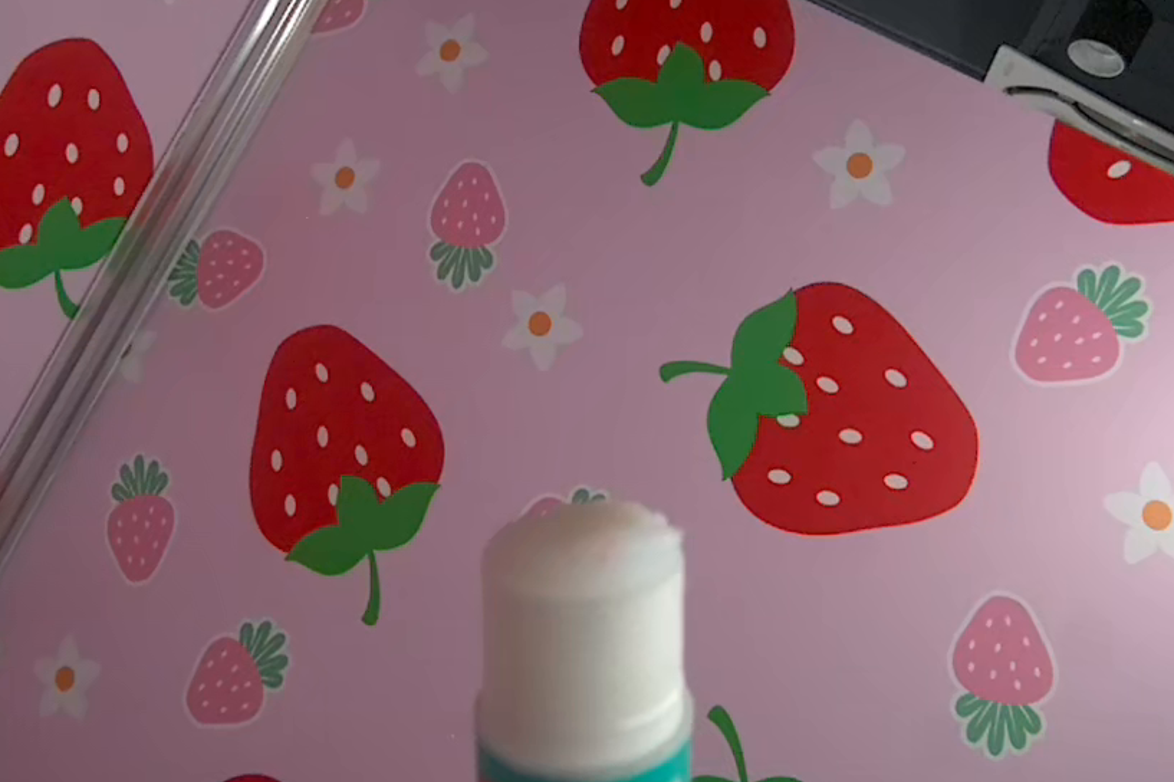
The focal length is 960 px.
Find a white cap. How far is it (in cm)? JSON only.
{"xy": [581, 577], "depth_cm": 7.0}
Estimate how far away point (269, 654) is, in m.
0.729
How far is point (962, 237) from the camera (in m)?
0.673
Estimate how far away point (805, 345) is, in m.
0.683
